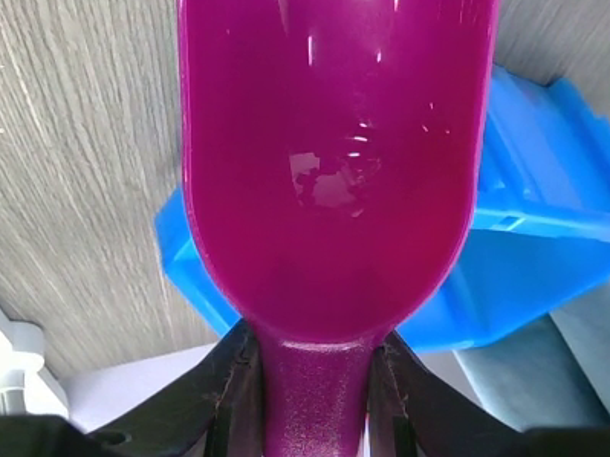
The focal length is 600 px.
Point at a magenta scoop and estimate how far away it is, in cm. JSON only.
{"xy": [343, 112], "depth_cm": 11.6}
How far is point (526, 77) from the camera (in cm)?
34.2
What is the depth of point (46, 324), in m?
0.445
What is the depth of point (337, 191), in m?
0.119
